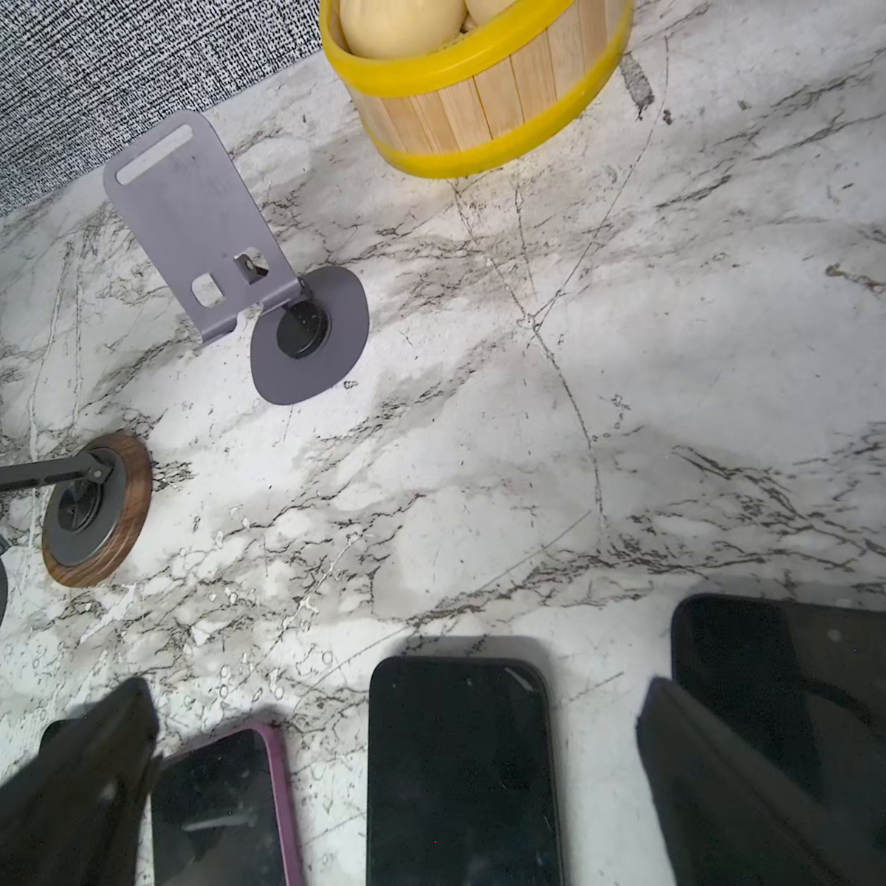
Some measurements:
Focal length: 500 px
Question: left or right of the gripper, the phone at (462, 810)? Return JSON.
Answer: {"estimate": "right"}

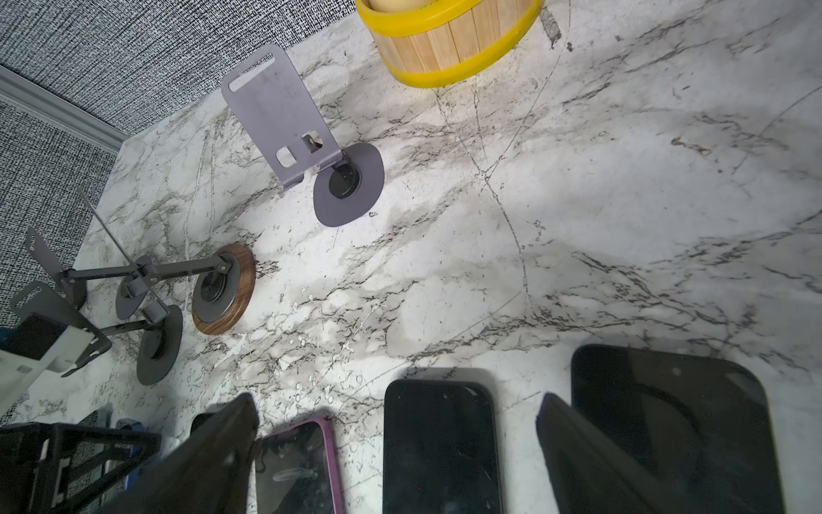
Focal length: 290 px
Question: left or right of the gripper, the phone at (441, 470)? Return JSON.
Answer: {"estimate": "right"}

